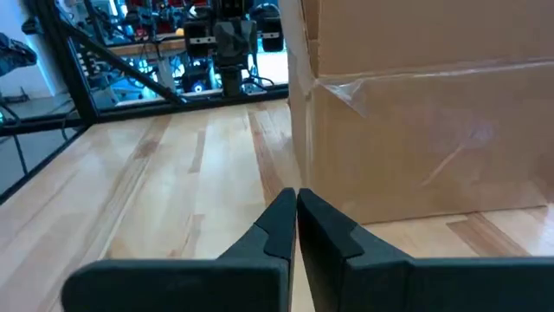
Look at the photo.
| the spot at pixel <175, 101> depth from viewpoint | 24.8 in |
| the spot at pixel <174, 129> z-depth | 22.0 in |
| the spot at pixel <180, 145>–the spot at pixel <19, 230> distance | 9.3 in |
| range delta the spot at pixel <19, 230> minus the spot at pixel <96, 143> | -8.1 in |
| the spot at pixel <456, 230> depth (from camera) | 10.2 in |
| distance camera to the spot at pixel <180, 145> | 19.3 in |
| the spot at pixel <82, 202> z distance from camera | 14.4 in |
